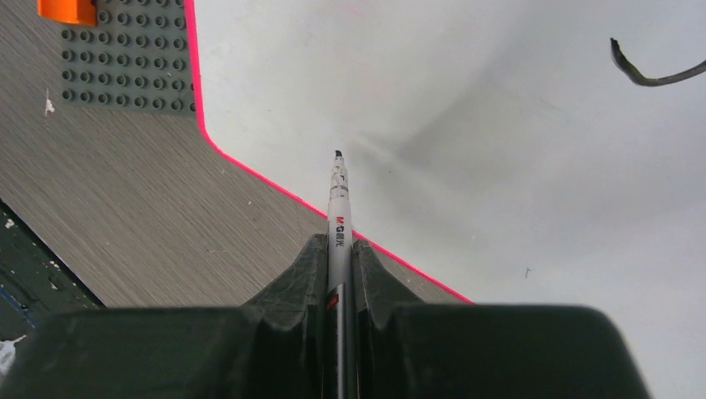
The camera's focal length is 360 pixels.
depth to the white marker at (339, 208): 15.4 cm
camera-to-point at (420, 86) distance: 15.3 cm
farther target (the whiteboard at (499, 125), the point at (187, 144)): the point at (187, 144)
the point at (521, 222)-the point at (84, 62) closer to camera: the point at (521, 222)
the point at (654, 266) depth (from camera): 17.2 cm
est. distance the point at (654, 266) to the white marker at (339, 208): 15.6 cm
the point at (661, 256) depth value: 16.6 cm
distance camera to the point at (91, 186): 31.9 cm
